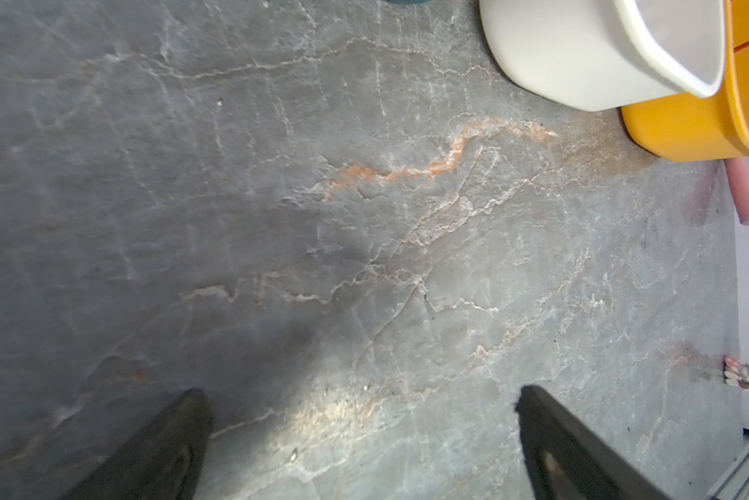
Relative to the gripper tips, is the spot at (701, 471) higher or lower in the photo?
In the photo, the spot at (701, 471) appears lower than the gripper tips.
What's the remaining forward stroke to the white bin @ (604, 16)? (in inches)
That'd be 3.4 inches.
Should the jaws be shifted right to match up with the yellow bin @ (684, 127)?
yes
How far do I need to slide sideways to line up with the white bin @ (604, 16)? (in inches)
3.9 inches right or so.
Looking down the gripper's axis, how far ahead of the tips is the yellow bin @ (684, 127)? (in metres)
The yellow bin @ (684, 127): 0.180 metres.
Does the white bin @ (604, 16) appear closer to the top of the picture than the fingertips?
Yes.
